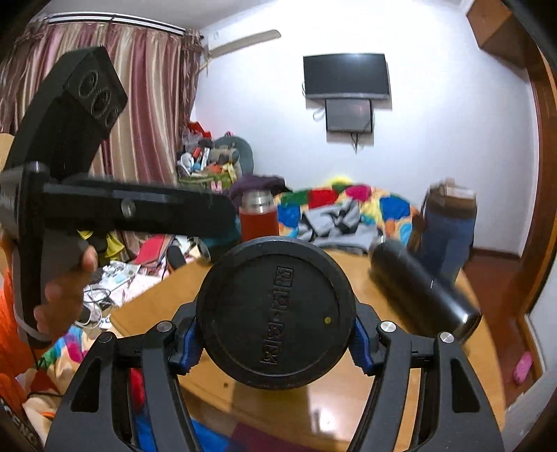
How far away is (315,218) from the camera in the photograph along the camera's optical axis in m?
0.804

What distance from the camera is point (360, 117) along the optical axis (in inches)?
59.31

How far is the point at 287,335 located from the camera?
0.077m

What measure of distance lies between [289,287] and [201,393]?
0.161 meters

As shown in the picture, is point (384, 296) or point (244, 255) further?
point (384, 296)

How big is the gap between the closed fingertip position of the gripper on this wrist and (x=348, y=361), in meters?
0.127

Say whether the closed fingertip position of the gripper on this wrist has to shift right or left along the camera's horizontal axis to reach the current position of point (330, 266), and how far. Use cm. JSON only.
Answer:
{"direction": "right", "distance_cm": 2.2}

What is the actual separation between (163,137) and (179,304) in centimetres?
204.1

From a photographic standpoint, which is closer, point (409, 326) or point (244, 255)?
point (244, 255)

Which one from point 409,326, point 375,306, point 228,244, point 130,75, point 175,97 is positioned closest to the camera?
point 409,326

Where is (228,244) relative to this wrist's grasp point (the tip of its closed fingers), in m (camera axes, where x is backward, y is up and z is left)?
(-0.273, 0.012, 0.085)

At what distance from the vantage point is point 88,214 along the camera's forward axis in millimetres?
49

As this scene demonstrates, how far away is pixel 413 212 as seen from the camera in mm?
801

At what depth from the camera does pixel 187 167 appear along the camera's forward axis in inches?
80.10

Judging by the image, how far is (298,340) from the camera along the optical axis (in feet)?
0.249

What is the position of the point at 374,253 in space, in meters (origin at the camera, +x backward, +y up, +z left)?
(-0.299, -0.033, -0.153)

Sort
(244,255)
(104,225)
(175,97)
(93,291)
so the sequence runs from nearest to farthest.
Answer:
(104,225), (244,255), (93,291), (175,97)

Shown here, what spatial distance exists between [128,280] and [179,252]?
26.7 cm

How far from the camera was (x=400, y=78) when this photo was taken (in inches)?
48.80

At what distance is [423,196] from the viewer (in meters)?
1.556

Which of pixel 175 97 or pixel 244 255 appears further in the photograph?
pixel 175 97

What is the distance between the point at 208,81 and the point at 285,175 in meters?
1.516

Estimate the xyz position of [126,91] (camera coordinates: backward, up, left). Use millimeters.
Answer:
(-1309, 1287, 1344)

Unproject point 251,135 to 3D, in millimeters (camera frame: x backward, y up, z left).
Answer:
(-2057, 996, 227)

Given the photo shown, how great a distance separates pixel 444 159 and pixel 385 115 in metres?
0.650

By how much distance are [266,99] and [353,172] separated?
1114 mm

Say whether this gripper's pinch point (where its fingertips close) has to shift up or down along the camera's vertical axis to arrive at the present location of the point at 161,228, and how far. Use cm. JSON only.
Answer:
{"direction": "up", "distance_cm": 3.8}
